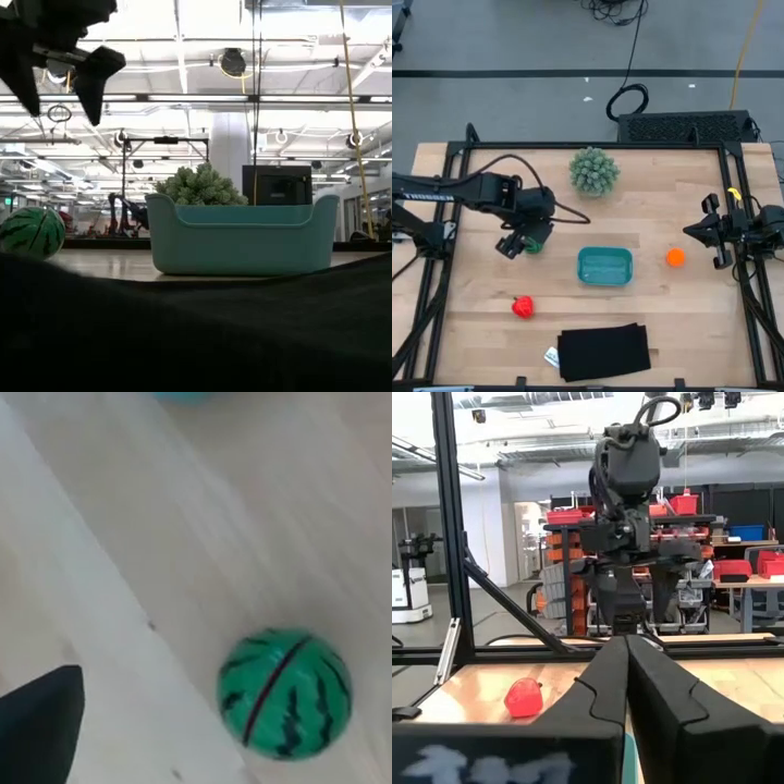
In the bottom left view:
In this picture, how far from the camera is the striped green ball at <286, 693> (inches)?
7.8 inches
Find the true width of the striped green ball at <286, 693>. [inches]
2.2 inches
